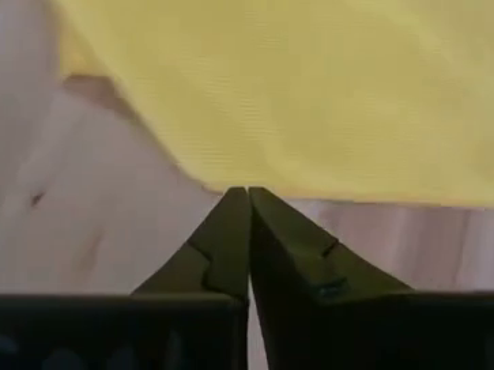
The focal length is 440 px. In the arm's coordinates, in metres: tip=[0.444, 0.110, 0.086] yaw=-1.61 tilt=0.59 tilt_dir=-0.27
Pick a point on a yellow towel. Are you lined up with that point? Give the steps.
Yellow towel: pixel (344, 30)
Where the gripper would land: (194, 213)
Gap right in the picture ≈ 0.078 m
Gap up in the picture ≈ 0.094 m
Picture right, in the arm's axes = (cos(yaw), sin(yaw)) = (cos(-1.61), sin(-1.61)) = (-0.039, -0.999)
Picture up, in the arm's axes = (-sin(yaw), cos(yaw)) = (0.999, -0.039)
Move = gap right × picture right + gap up × picture up = 0.078 × (-0.039, -0.999) + 0.094 × (0.999, -0.039) = (0.091, -0.082) m
Target = tip + move = (0.444, 0.110) + (0.091, -0.082) = (0.535, 0.028) m
Length of the move = √(0.091² + (-0.082)²) = 0.122 m
Lined up (within 0.02 m)? 0.122 ≥ 0.02, so no
